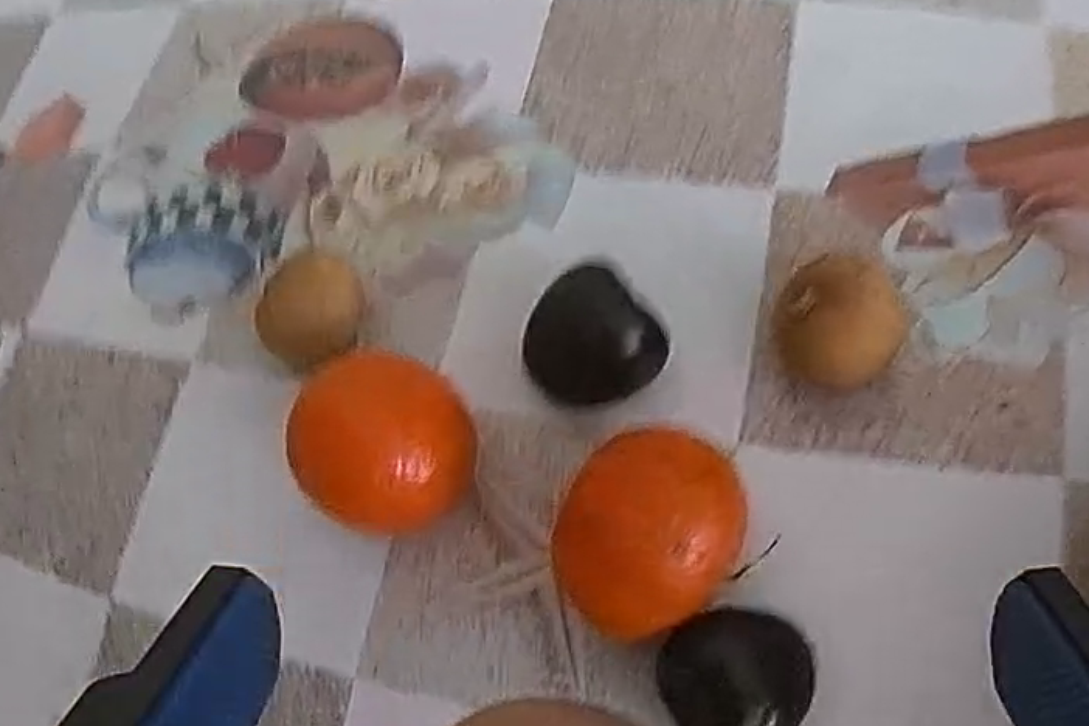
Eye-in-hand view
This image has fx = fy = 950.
Let's figure out how wide the tangerine at column 379, row 430 is. Answer in millimetres. No need to be exact. Reply in plain English.
Answer:
My estimate is 37mm.
What's the spatial distance between the tangerine at column 379, row 430 and the dark fruit at column 731, row 669 in millimetres? No need to be exact. Reply in plain English.
Answer:
74mm
The dark fruit at column 731, row 669 is how far from the camera in millimetres? No need to be exact. Reply in plain English.
Answer:
I'd estimate 146mm.
